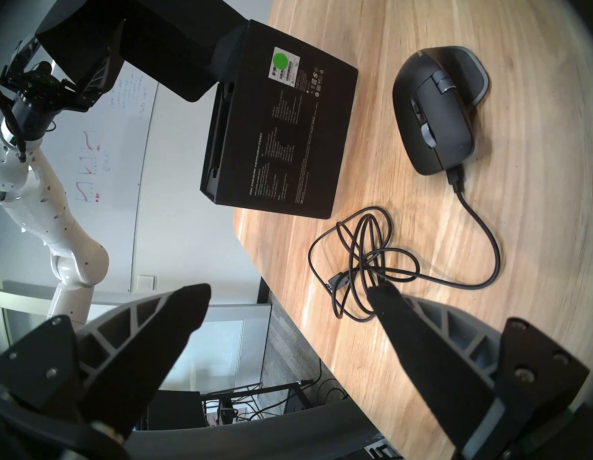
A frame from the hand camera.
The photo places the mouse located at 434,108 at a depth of 16.5 cm.
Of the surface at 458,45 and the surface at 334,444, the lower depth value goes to the surface at 458,45.
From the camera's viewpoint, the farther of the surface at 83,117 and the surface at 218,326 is the surface at 218,326.
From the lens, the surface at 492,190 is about 15.9 cm away.
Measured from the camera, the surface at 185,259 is 200.2 cm away.
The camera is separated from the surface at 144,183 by 177.1 cm.
